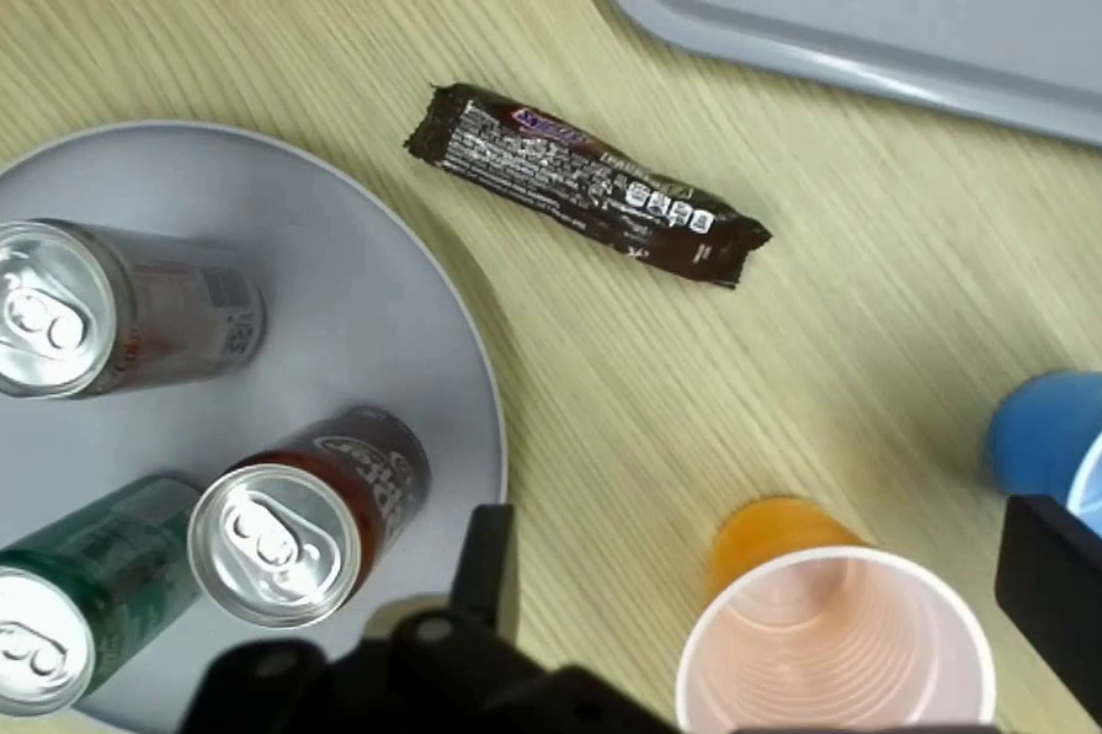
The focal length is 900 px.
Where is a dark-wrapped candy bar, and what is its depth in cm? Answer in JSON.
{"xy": [589, 185], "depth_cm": 32.8}
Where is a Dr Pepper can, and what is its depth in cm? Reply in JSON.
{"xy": [379, 461], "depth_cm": 32.1}
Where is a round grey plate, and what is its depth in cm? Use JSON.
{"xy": [349, 271], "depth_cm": 36.4}
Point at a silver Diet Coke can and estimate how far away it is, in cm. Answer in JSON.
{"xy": [182, 309], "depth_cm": 30.5}
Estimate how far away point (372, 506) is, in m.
0.29
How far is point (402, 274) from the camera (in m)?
0.36
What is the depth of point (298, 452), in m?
0.29
